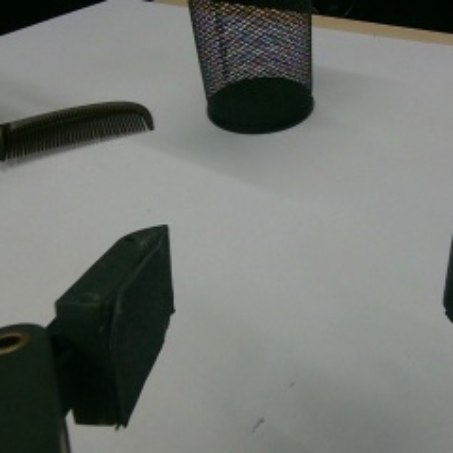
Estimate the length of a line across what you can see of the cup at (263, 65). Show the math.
Actual size ≈ 7.5 cm
Endpoints: (200, 67), (309, 65)
Apparent size = √((309 - 200)² + (67 - 65)²) = 109 px
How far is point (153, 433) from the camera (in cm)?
15.0
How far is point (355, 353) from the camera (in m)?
0.167
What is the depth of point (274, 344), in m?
0.173
